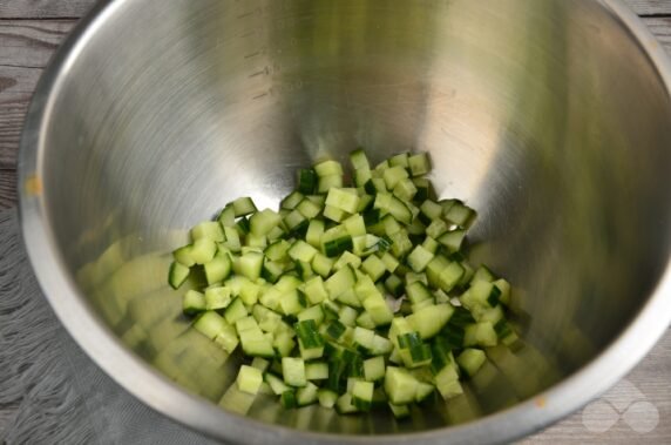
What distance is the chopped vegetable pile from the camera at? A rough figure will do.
~0.51 m
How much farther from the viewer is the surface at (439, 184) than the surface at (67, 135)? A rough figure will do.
~0.09 m
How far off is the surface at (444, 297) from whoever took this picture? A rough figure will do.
~0.52 m
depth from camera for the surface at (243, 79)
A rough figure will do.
~0.53 m
